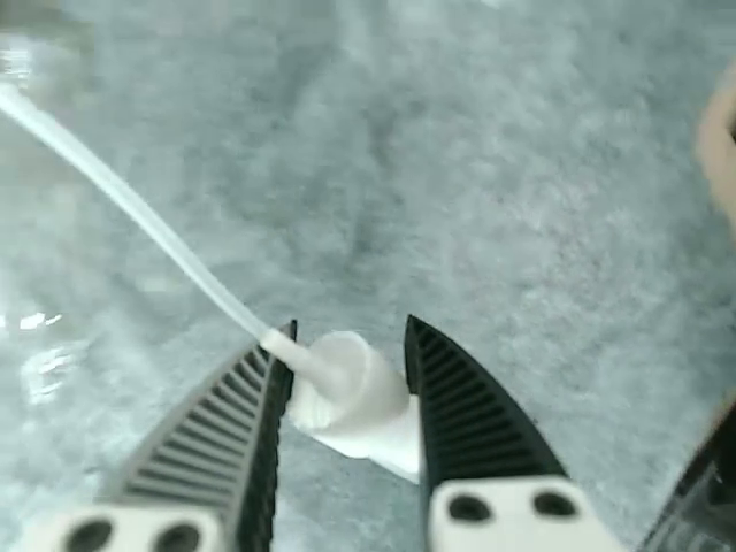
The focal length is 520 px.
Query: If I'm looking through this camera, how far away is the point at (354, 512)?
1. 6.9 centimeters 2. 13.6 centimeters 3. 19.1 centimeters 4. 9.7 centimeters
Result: 3. 19.1 centimeters
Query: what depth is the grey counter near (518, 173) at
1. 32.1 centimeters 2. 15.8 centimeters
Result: 2. 15.8 centimeters
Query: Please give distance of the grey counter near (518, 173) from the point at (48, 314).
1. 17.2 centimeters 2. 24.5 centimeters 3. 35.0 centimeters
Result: 1. 17.2 centimeters
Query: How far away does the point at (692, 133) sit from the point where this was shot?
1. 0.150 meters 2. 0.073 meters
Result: 1. 0.150 meters
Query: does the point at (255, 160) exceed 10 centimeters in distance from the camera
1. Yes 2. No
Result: 1. Yes
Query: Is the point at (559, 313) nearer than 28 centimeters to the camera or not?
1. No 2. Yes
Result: 2. Yes
